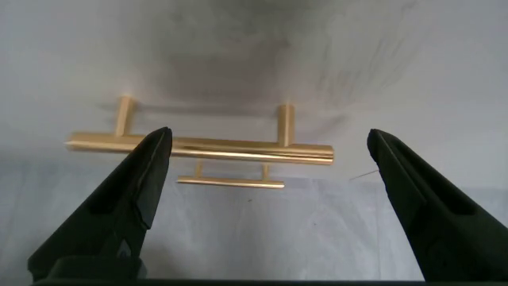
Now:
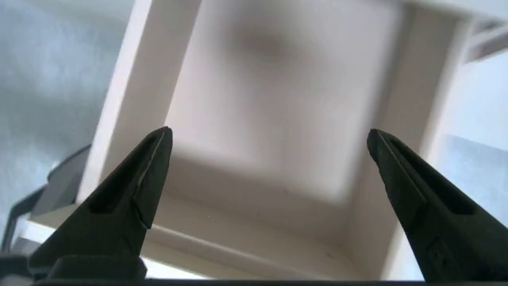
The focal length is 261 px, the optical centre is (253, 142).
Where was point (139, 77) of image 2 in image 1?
out of view
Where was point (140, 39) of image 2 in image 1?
out of view
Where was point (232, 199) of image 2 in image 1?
out of view
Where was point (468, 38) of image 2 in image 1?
out of view
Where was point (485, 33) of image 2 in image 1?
out of view
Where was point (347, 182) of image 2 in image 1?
out of view
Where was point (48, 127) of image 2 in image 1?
out of view
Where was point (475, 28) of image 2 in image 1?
out of view
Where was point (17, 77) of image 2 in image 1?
out of view
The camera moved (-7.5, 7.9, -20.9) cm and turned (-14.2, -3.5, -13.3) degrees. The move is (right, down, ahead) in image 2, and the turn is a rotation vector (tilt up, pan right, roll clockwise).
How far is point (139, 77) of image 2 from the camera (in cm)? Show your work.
Same point in image 1: out of view, so can't triangulate
Depth by eye: about 30.0 cm
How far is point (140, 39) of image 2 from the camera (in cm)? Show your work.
Same point in image 1: out of view, so can't triangulate
Depth by eye: about 27.9 cm
